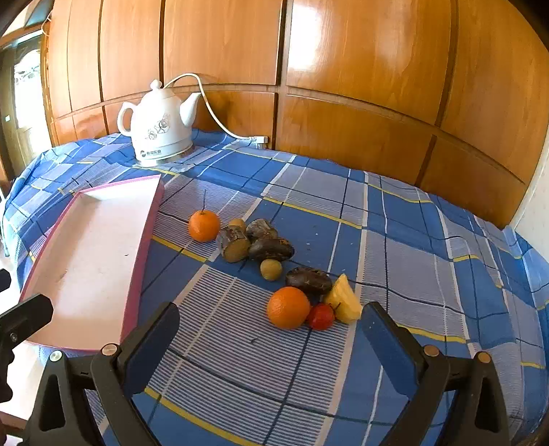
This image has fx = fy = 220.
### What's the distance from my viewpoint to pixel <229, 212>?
It's about 12.9 inches away.

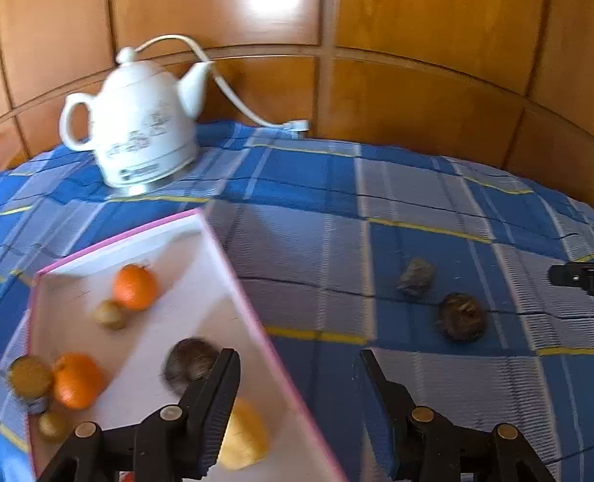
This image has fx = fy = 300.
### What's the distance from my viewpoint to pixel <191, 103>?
It's about 13.8 inches away.

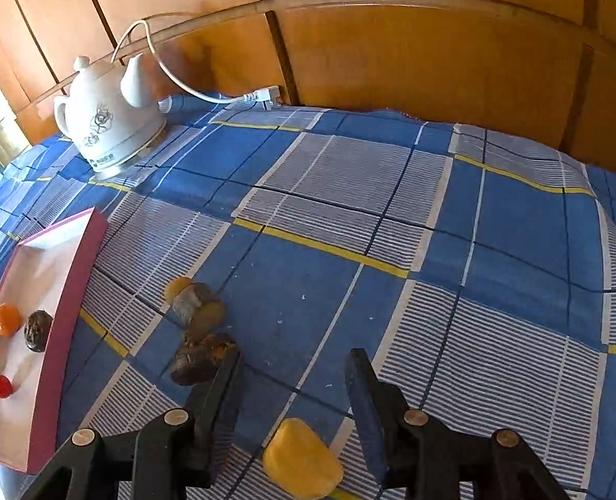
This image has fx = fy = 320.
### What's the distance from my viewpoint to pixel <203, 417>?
It's about 2.8 inches away.

